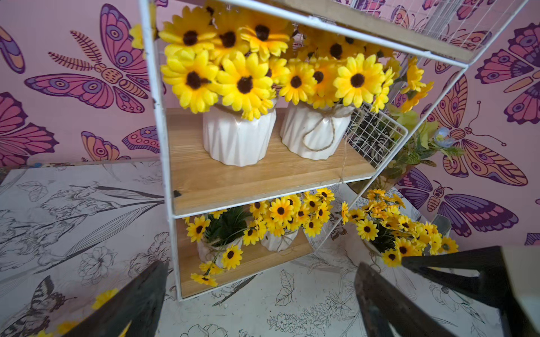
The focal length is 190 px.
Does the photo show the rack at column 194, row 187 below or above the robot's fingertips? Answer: above
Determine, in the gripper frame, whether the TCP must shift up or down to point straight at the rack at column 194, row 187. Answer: down
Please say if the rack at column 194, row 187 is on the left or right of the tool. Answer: left
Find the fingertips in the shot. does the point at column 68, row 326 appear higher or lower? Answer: lower
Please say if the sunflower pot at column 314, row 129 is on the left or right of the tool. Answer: right
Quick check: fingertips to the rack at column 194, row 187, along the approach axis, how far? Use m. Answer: 0.111
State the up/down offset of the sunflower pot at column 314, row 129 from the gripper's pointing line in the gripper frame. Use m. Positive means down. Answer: -0.015
